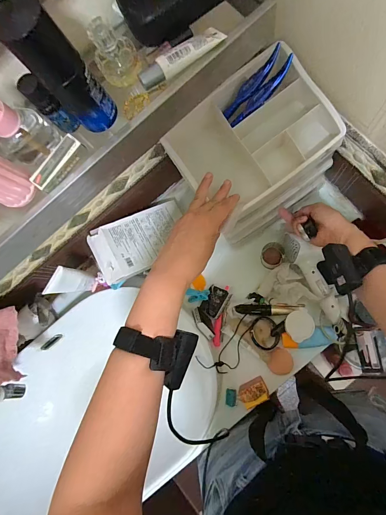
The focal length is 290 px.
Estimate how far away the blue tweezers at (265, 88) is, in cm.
42.2
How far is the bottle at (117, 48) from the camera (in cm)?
28.8
